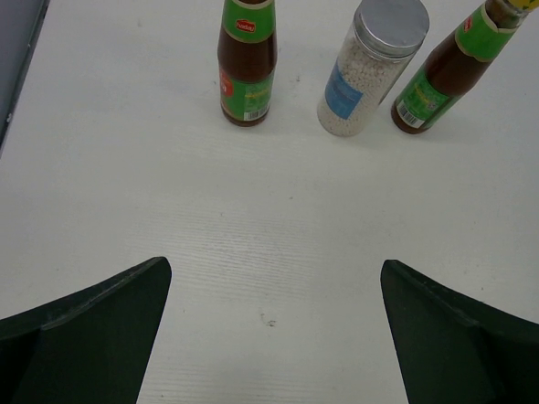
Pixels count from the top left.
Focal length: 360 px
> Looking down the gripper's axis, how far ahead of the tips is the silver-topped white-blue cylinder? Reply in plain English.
The silver-topped white-blue cylinder: 20.0 cm.
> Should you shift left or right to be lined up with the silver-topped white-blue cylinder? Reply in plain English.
Right, no doubt.
